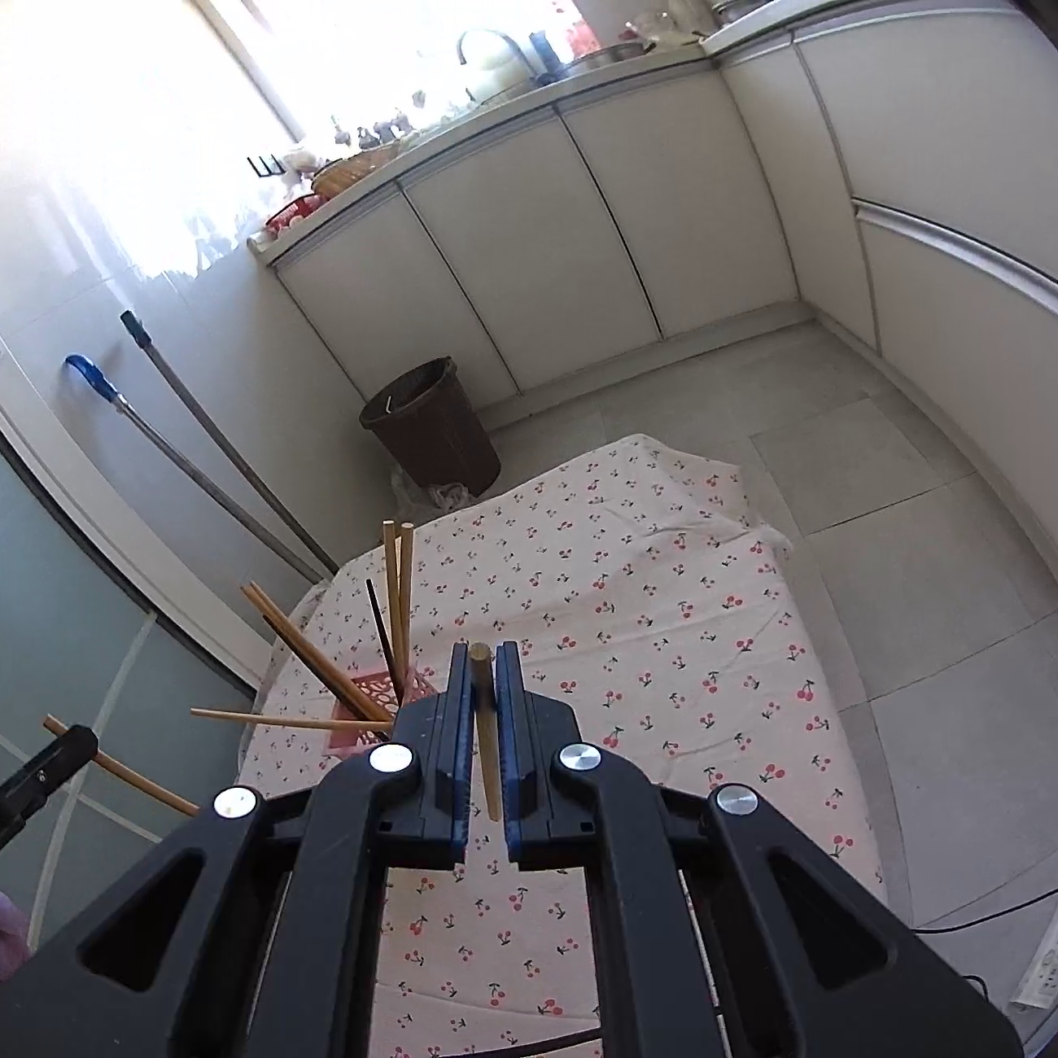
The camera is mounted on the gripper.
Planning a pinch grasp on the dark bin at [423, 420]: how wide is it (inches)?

8.4 inches wide.

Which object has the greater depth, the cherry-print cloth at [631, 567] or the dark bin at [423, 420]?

It would be the dark bin.

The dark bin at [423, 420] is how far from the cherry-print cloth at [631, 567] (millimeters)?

Around 720 millimeters.

